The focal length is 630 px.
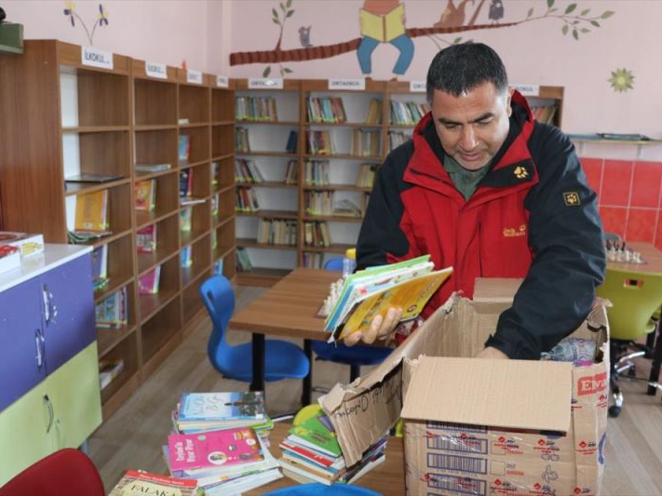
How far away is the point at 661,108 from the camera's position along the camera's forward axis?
242 inches

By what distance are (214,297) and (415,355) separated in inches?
92.1

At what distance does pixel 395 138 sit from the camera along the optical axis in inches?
247

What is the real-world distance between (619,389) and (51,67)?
12.7 feet

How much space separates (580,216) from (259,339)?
185 centimetres

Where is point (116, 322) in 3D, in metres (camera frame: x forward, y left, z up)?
(3.95, 1.35, -0.47)

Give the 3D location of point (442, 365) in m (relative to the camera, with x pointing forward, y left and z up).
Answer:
(1.04, -0.19, -0.19)

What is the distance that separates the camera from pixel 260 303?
10.5 feet

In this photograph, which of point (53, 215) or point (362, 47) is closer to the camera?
point (53, 215)

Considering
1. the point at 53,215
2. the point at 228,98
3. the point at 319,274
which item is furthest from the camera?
the point at 228,98

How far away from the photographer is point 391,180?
188 cm

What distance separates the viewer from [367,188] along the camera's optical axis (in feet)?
20.8

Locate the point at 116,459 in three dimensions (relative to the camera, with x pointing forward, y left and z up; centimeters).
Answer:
(323, 111, -109)

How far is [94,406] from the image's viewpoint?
317 centimetres

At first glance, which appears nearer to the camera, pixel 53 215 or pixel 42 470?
pixel 42 470

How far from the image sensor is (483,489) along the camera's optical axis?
3.40ft

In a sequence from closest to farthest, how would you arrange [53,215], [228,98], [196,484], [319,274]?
[196,484], [53,215], [319,274], [228,98]

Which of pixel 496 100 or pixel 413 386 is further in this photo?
pixel 496 100

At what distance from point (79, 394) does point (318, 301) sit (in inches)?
49.6

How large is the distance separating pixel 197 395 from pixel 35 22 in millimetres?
2634

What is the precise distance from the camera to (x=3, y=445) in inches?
94.6

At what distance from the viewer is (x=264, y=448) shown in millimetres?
1601

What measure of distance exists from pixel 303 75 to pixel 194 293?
8.57 ft
